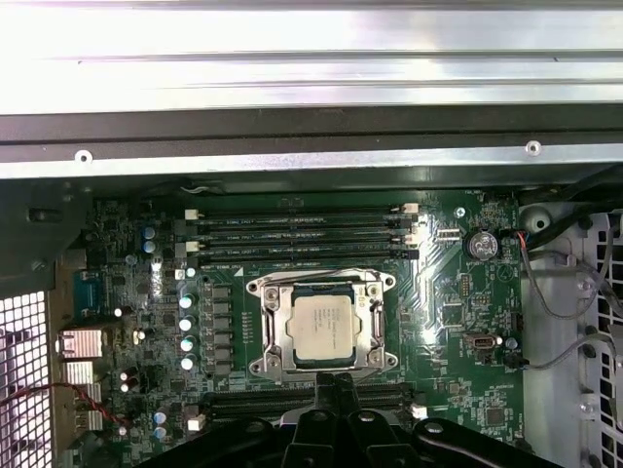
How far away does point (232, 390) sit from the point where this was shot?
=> 26 cm from the camera.
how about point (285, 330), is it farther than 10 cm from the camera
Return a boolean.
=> True
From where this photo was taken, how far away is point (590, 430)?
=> 29 cm, roughly.
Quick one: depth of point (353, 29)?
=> About 29 cm.
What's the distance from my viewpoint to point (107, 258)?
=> About 26 cm.
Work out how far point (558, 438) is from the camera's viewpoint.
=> I'd say 29 cm.
